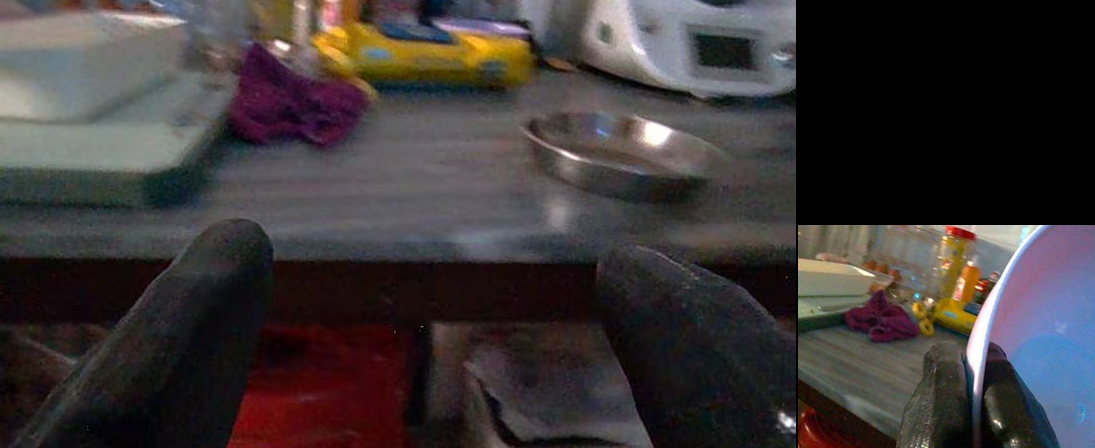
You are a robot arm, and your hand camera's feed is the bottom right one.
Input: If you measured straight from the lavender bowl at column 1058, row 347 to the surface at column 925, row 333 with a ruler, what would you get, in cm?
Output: 37.9
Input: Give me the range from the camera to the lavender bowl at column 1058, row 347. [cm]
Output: 14.0
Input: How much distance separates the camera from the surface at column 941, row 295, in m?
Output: 0.883
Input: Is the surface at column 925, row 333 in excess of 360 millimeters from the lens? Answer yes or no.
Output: yes
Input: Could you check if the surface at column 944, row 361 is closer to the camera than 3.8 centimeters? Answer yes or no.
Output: no
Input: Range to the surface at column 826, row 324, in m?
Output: 0.416
